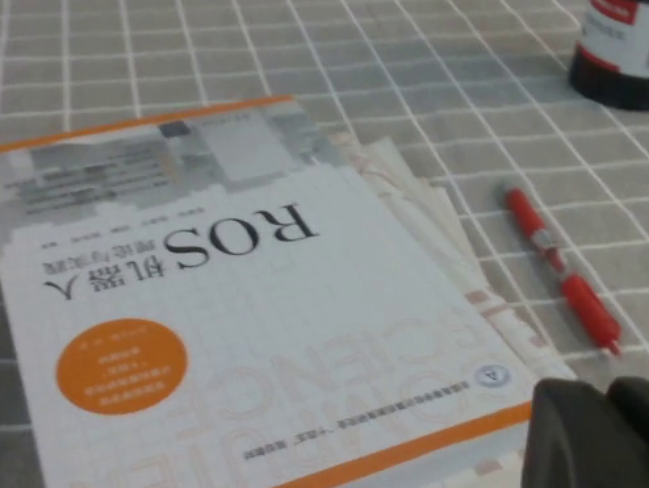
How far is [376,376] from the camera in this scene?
1.019ft

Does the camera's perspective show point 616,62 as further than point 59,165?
Yes

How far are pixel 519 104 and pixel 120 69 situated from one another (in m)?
0.30

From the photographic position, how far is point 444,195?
0.50 metres

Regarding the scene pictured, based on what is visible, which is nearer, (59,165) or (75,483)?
(75,483)

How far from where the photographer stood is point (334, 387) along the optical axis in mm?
305

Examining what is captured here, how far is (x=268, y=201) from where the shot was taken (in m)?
0.40

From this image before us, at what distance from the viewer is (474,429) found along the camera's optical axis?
294 mm

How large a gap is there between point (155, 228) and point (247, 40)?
1.039 ft

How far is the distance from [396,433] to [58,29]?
495mm

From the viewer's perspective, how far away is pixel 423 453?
11.23 inches

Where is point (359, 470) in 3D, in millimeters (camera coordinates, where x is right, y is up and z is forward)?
(12, -79, 278)

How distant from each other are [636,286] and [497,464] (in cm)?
18.7

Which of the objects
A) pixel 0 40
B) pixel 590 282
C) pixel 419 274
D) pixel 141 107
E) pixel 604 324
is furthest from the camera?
pixel 0 40

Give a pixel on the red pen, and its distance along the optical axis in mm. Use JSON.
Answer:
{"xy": [562, 270], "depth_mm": 442}

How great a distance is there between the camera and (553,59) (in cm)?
64.6

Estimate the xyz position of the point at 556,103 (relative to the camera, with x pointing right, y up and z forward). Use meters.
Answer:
(0.168, 0.102, 0.594)

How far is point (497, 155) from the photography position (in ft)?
1.76
